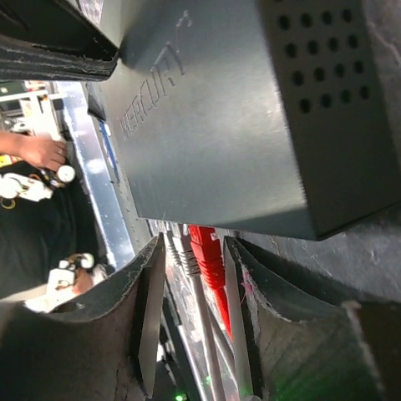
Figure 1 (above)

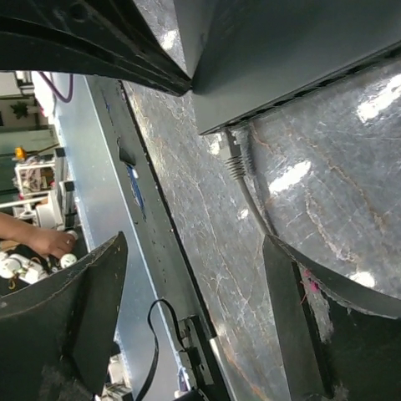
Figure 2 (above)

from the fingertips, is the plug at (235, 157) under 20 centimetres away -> Yes.
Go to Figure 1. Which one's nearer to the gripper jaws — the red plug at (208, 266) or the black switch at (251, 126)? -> The red plug.
